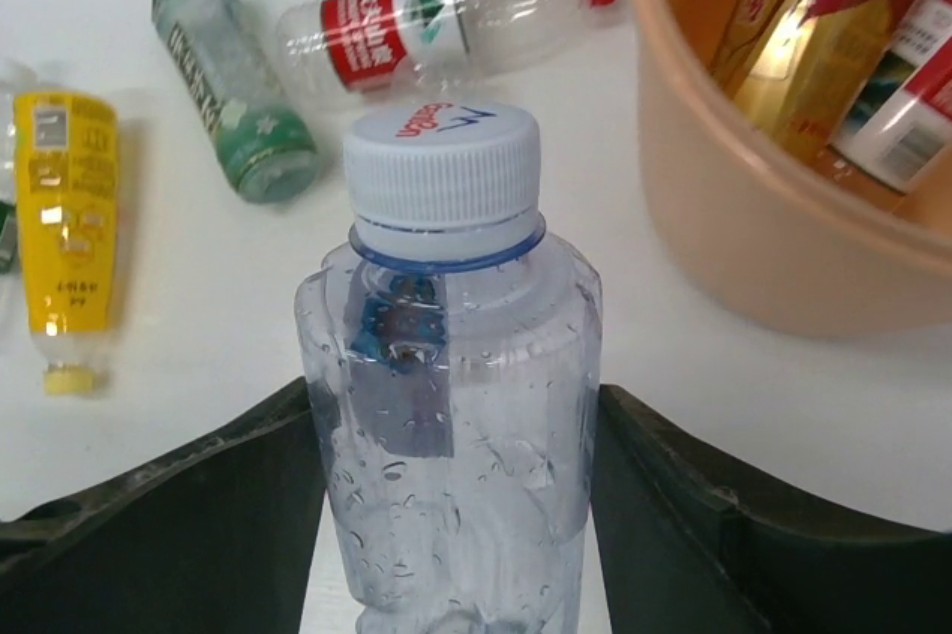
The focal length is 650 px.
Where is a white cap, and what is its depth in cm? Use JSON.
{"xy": [443, 161], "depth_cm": 9.4}
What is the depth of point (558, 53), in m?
0.450
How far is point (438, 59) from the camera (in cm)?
42.7
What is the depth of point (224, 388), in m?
0.463
